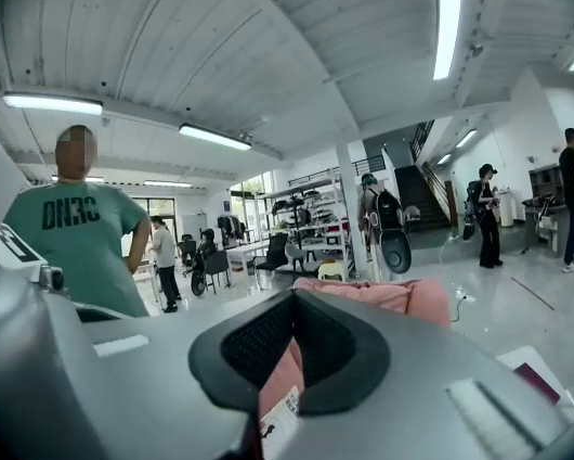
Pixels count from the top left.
From the viewpoint of this photo, the spot at pixel [349, 279] is 8.7 feet away.
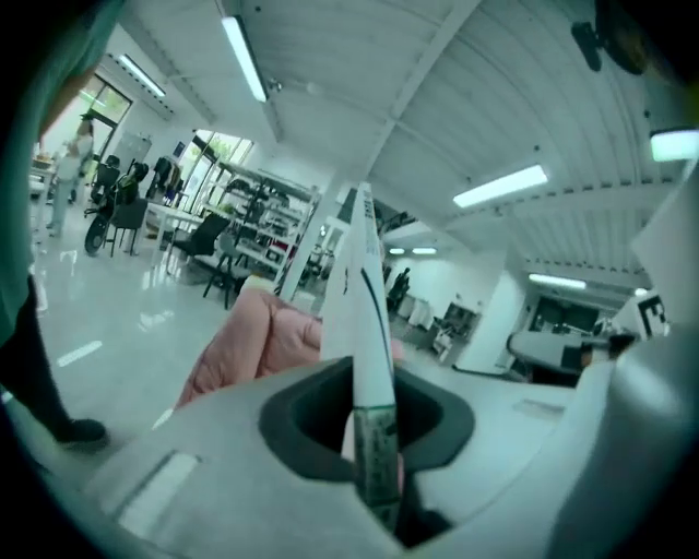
From the viewpoint of this photo, the spot at pixel [294, 277] is 9.3 feet away.
